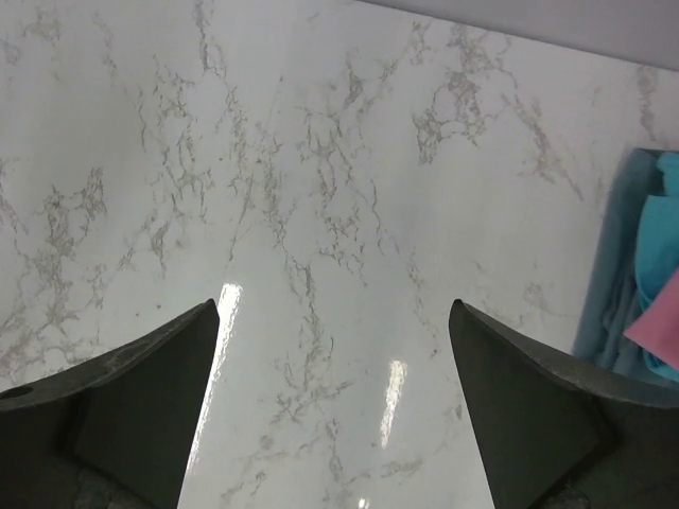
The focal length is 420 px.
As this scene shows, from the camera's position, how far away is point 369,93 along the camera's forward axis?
38.7 centimetres

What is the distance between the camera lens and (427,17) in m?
0.387

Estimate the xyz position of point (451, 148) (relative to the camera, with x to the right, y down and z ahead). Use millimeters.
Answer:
(104, -97, 378)

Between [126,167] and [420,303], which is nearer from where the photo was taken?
[420,303]

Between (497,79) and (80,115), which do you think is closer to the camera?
(497,79)

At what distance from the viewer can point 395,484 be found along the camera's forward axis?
364 mm

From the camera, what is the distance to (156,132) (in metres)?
0.400

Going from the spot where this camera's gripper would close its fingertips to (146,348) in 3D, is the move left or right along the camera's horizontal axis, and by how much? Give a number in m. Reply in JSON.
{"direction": "left", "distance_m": 0.045}

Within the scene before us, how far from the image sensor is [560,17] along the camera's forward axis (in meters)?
0.346

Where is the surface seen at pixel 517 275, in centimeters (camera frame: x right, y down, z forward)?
(15.9, 1.7, 36.7)

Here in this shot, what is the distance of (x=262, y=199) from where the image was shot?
388 millimetres

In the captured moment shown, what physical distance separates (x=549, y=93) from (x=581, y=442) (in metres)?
0.383

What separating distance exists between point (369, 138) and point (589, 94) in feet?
0.662

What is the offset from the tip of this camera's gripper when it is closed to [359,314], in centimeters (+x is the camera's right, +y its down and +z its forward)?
(2.1, 3.3, 22.6)

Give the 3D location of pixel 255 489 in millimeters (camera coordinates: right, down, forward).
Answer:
(-75, 212, 373)

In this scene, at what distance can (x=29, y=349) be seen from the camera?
15.65 inches

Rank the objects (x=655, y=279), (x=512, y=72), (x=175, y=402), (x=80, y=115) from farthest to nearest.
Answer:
(x=80, y=115) → (x=512, y=72) → (x=655, y=279) → (x=175, y=402)

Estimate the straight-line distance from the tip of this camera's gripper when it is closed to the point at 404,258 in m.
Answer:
0.235

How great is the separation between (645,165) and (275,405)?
1.258ft

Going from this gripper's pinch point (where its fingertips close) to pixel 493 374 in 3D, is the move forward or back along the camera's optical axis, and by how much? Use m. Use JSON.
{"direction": "back", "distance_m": 0.039}

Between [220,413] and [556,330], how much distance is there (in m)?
0.311

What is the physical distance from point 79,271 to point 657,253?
1.662 feet

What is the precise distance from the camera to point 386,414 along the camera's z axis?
368 mm

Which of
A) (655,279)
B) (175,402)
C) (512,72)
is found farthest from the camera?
(512,72)

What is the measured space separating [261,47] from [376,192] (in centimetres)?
18.1

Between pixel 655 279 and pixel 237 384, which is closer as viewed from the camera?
pixel 655 279

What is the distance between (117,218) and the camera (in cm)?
39.8
